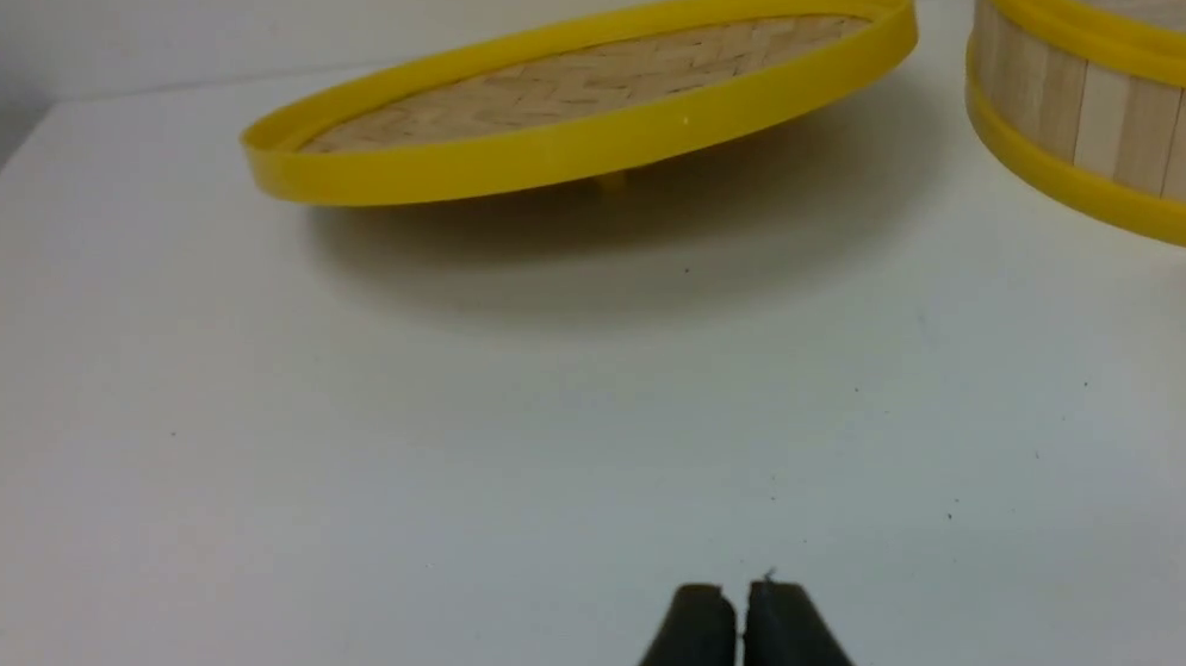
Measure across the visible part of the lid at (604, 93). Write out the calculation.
True size: about 22.0 cm
Opposite edges: (254, 173), (914, 24)
Apparent size = sqrt((914 - 254)^2 + (173 - 24)^2) = 677 px
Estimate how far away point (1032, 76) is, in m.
0.39
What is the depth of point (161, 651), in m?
0.28
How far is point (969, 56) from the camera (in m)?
0.45
